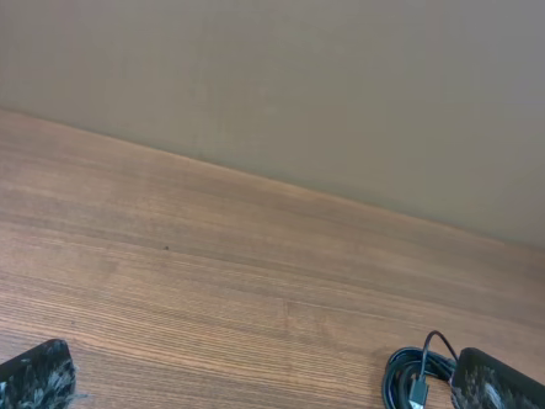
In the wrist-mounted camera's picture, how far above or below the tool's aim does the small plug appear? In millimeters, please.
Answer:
down: 190 millimetres
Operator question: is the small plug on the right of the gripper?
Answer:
yes
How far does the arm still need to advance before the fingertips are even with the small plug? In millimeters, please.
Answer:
about 159 millimetres
